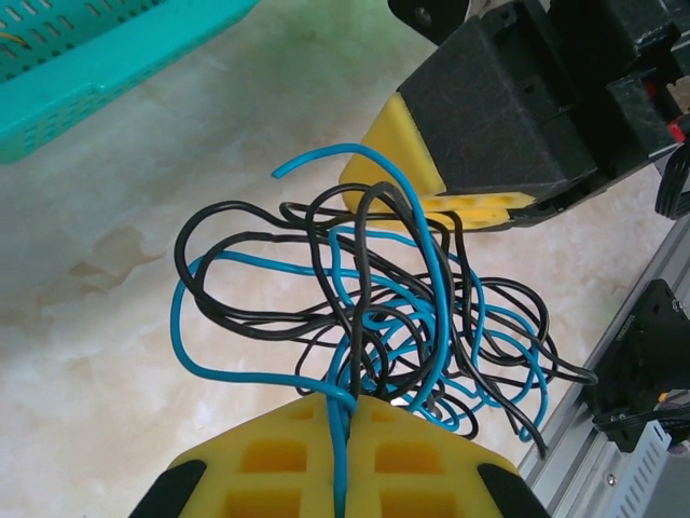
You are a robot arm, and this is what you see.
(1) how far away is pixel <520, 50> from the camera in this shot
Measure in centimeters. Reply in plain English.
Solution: Looking through the camera, pixel <520, 50> is about 13.1 cm away.
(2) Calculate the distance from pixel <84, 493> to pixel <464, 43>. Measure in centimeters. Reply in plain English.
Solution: distance from pixel <84, 493> to pixel <464, 43> is roughly 24.3 cm
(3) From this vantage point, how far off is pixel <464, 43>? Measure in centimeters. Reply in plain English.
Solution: Looking through the camera, pixel <464, 43> is about 12.7 cm away.
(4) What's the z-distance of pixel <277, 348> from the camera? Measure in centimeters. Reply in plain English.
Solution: Looking through the camera, pixel <277, 348> is about 25.4 cm away.
